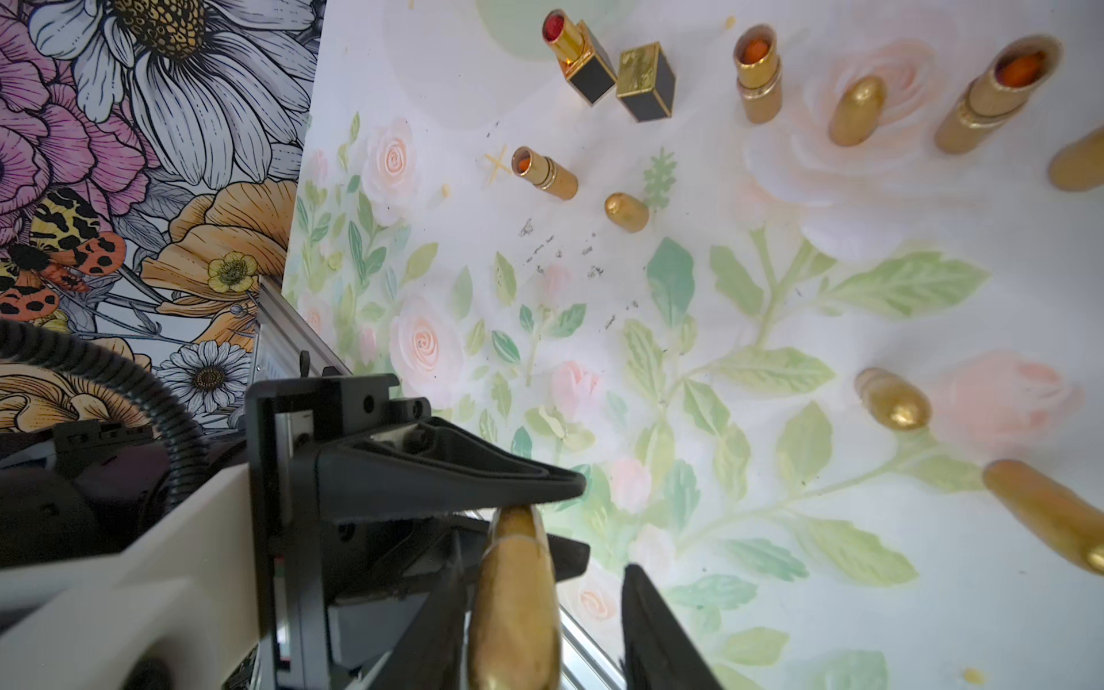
Which is the more faraway one, the gold cap @ (857, 116) or the round gold lipstick tube @ (546, 176)? Answer: The round gold lipstick tube.
Along its longest axis, how long is the gold cap @ (857, 116)? Answer in centimeters. A rough figure will do. Answer: Around 3cm.
